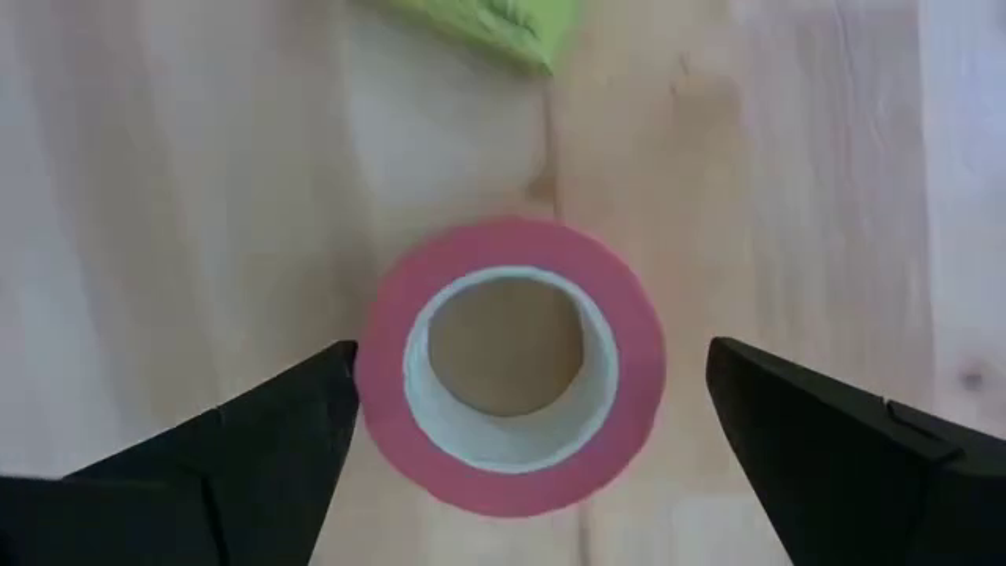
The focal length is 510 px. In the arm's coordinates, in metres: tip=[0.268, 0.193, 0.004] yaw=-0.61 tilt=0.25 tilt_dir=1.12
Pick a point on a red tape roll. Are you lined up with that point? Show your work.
Red tape roll: pixel (511, 466)
Going straight down, the gripper lands at: (545, 348)
Gap right in the picture ≈ -0.008 m
Gap up in the picture ≈ -0.019 m
Picture right, in the arm's axes = (cos(yaw), sin(yaw)) = (cos(-0.61), sin(-0.61)) = (0.820, -0.573)
Picture up, in the arm's axes = (-sin(yaw), cos(yaw)) = (0.573, 0.820)
Move = gap right * picture right + gap up * picture up = -0.008 * (0.820, -0.573) + (-0.019) * (0.573, 0.820) = (-0.017, -0.011) m
New position = tip + move = (0.268, 0.193) + (-0.017, -0.011) = (0.251, 0.182) m
Distance to move = sqrt((-0.017)^2 + (-0.011)^2) = 0.02025 m
Lined up (within 0.02 m)? 0.02025 >= 0.02, so no
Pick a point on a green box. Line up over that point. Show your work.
Green box: pixel (519, 25)
Going straight down, the gripper lands at: (545, 348)
Gap right in the picture ≈ -0.007 m
Gap up in the picture ≈ 0.072 m
Picture right, in the arm's axes = (cos(yaw), sin(yaw)) = (cos(-0.61), sin(-0.61)) = (0.820, -0.573)
Picture up, in the arm's axes = (-sin(yaw), cos(yaw)) = (0.573, 0.820)
Move = gap right * picture right + gap up * picture up = -0.007 * (0.820, -0.573) + 0.072 * (0.573, 0.820) = (0.036, 0.063) m
New position = tip + move = (0.268, 0.193) + (0.036, 0.063) = (0.304, 0.256) m
Distance to move = sqrt(0.036^2 + 0.063^2) = 0.073 m
Lined up already (within 0.02 m)? 0.073 >= 0.02, so no
